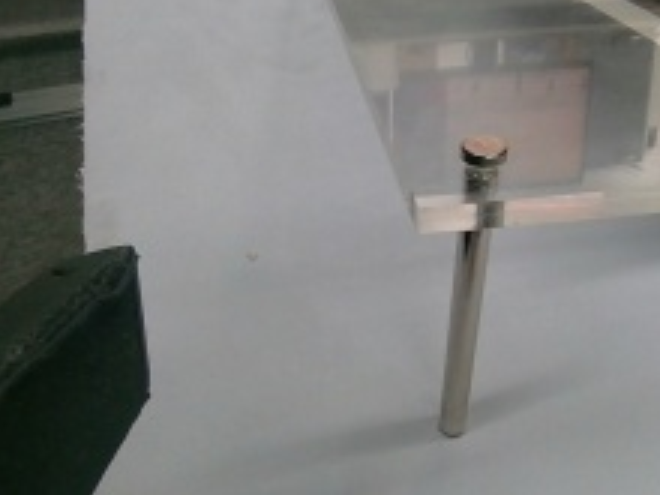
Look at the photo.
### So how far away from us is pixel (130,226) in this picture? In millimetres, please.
193

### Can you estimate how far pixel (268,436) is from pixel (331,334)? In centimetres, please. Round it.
3

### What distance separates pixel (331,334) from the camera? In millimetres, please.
167

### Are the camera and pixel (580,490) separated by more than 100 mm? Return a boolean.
true

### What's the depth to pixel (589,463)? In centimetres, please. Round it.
14

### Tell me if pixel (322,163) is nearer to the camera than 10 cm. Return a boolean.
false

